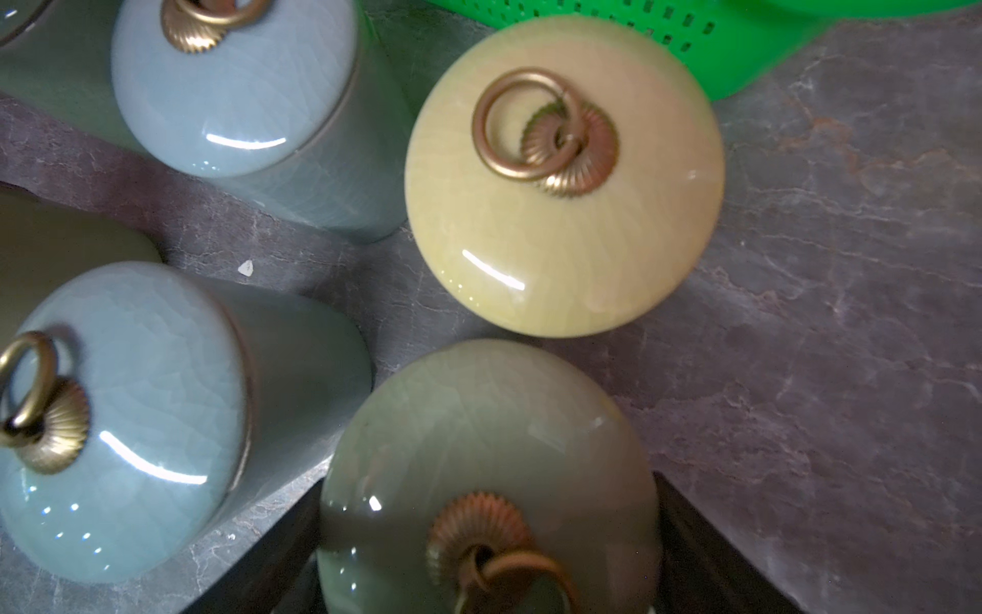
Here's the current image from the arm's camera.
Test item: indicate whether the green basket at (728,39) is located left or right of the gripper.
right

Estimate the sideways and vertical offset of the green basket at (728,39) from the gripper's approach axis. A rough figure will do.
8 cm right / 11 cm up

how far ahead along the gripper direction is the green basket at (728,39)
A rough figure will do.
8 cm

